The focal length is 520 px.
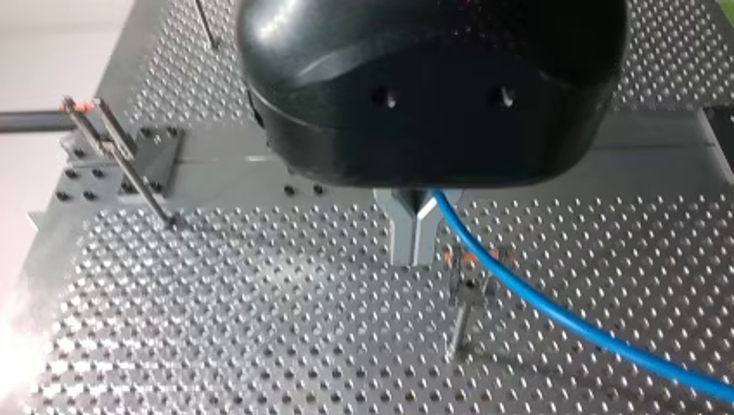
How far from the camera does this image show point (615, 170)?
541 millimetres

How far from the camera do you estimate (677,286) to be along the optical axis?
1.532ft

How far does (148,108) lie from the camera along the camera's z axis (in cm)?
62.9

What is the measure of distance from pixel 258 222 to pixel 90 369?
195 millimetres

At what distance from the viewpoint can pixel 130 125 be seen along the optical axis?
0.614 metres

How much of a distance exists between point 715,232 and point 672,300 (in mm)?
93

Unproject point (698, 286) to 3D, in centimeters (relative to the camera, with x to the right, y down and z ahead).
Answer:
(28.8, 5.9, 46.6)

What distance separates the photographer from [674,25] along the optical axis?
65.8 centimetres

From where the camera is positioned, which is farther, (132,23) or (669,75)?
(132,23)

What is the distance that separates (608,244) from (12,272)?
1.922 ft

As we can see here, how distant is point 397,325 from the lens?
460 mm

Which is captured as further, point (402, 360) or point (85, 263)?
point (85, 263)

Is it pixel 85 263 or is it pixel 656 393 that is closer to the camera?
pixel 656 393

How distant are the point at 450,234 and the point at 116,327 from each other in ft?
1.051

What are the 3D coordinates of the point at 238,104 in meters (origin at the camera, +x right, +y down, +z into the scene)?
(-0.158, -0.136, 0.625)

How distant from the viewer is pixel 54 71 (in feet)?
2.480

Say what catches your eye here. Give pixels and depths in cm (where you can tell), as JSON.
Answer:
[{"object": "clip", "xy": [468, 260]}, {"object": "thin post", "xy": [459, 319], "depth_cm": 38.5}]

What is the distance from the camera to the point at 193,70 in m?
0.663
